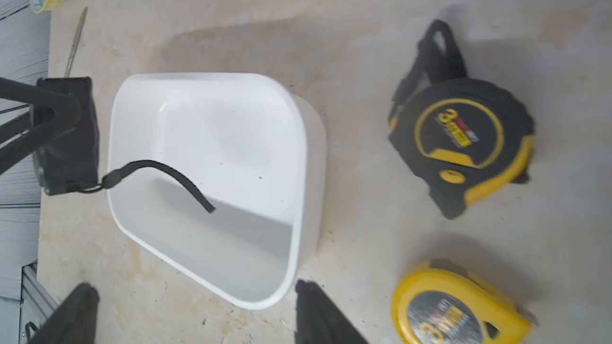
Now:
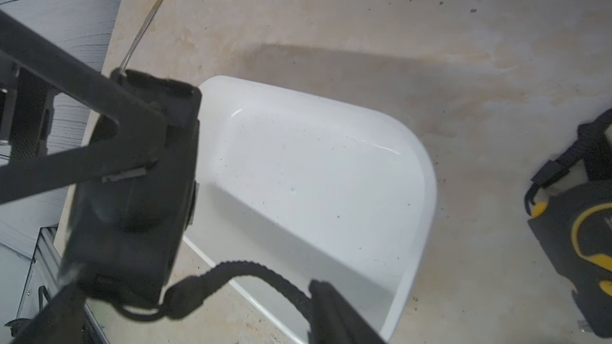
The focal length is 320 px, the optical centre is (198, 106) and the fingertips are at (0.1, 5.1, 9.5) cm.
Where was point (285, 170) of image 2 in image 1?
[212, 147]
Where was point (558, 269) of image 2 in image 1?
[414, 172]
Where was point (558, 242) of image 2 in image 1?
[409, 148]
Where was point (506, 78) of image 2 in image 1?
[362, 16]
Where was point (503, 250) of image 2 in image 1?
[384, 168]
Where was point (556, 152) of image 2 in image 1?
[406, 71]
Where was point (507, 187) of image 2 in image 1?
[377, 111]
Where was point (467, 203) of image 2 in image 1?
[353, 134]
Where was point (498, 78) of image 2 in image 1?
[356, 17]
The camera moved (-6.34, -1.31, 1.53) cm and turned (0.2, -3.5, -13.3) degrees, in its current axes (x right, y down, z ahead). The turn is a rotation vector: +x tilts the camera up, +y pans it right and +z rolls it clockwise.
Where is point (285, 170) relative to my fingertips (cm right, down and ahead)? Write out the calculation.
Match in image 1: (212, 147)
Lens distortion: small
Without the rotation = (212, 147) rotated by (-0.2, 3.5, 13.3) degrees = (221, 153)
Parallax in x = 221 - 285 = -64 px
Pixels from centre = 221 - 198 = 23 px
Depth = (focal length × move right - pixels from centre × move ahead) / parallax = (320 × (-6.34) - 23 × 1.53) / (-64) = (-2028.8 - 35.19) / (-64) = -2063.99 / (-64) = 32.2 cm
Right of the camera ≈ 8.8 cm
Down from the camera ≈ 6.0 cm
Offset = (right, down, depth) - fingertips = (8.8, 6.0, 32.2) - (0.1, 5.1, 9.5) = (8.7, 0.9, 22.7) cm
If I closed now, would that point be between the fingertips? no
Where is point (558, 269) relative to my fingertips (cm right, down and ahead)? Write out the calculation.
Match in image 1: (414, 172)
Lens distortion: small
Without the rotation = (414, 172) rotated by (-0.2, 3.5, 13.3) degrees = (421, 228)
Parallax in x = 421 - 558 = -137 px
Pixels from centre = 421 - 198 = 223 px
Depth = (focal length × move right - pixels from centre × move ahead) / parallax = (320 × (-6.34) - 223 × 1.53) / (-137) = (-2028.8 - 341.19) / (-137) = -2369.99 / (-137) = 17.3 cm
Right of the camera ≈ 19.6 cm
Down from the camera ≈ 8.2 cm
Offset = (right, down, depth) - fingertips = (19.6, 8.2, 17.3) - (0.1, 5.1, 9.5) = (19.5, 3.1, 7.8) cm
If I closed now, would that point be between the fingertips? no
